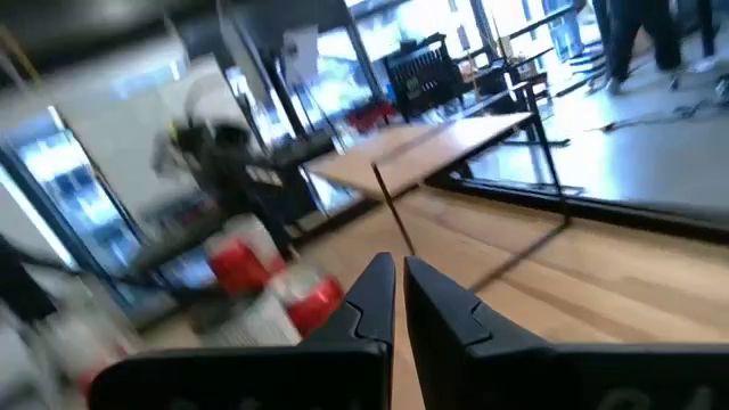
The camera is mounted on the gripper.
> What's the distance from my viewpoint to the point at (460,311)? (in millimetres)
Somewhere near 70 millimetres.
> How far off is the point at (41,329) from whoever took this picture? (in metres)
Roughly 0.611 metres.
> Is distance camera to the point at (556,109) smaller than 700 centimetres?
yes
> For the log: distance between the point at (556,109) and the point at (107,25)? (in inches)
160.6 inches
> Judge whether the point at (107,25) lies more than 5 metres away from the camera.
no
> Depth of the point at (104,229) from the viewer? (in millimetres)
Close to 2778 millimetres.
